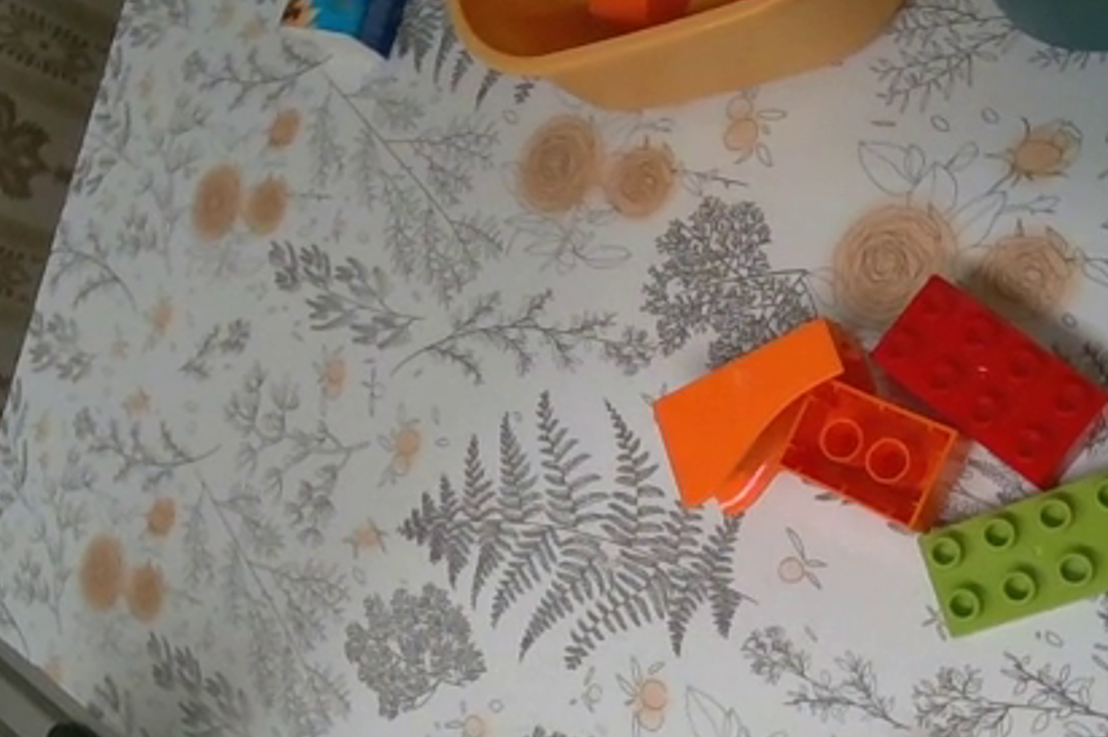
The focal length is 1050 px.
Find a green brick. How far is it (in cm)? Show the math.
Position in the image: (1079, 541)
Endpoints: (1029, 500), (1064, 605)
Span in the image = sqrt((1064 - 1029)^2 + (605 - 500)^2) = 111 px
Physical span ≈ 3.0 cm
Distance from the camera = focal length * physical span / span in the image = 1050 * 3.0 / 111 = 28.4 cm
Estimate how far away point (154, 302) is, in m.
0.55
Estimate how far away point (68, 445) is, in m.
0.58
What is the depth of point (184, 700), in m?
0.50
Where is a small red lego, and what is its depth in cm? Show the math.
Position in the image: (991, 380)
Endpoints: (898, 316), (1080, 446)
Span in the image = sqrt((1080 - 898)^2 + (446 - 316)^2) = 224 px
Physical span ≈ 6.4 cm
Distance from the camera = focal length * physical span / span in the image = 1050 * 6.4 / 224 = 30.0 cm
